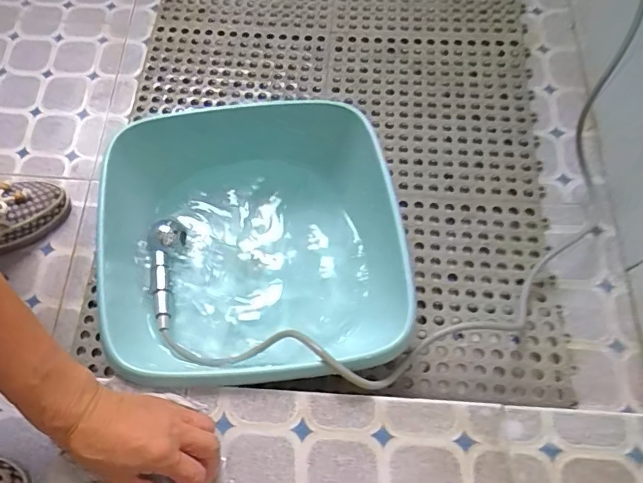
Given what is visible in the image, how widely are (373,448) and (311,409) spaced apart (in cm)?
6.5

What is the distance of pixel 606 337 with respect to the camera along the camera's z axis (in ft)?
2.135

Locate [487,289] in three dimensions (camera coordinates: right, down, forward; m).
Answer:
(0.199, 0.063, 0.661)

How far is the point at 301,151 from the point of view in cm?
64.0

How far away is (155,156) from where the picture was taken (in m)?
0.629

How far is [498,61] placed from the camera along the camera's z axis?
2.790 feet

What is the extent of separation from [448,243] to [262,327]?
0.882 ft

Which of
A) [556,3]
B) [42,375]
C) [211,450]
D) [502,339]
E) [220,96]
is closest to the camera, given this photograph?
[42,375]

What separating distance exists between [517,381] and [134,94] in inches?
25.81

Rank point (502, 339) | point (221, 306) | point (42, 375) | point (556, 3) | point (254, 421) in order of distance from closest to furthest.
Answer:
point (42, 375) < point (254, 421) < point (221, 306) < point (502, 339) < point (556, 3)

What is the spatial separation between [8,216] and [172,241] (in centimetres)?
21.7

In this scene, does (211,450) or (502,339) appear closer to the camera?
(211,450)

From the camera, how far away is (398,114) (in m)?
0.780

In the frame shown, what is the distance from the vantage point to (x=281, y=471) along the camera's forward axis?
0.441 meters

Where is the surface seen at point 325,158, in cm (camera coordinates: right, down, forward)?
(-0.1, -9.8, 63.2)

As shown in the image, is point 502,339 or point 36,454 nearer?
point 36,454

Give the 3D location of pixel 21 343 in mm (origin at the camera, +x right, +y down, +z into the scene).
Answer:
(-216, 73, 321)

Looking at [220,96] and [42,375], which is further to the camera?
[220,96]

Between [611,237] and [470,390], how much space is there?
289mm

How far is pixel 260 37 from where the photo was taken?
0.830 meters

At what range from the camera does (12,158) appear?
0.682 m

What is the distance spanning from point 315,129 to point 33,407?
43.5 centimetres

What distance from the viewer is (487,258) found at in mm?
680
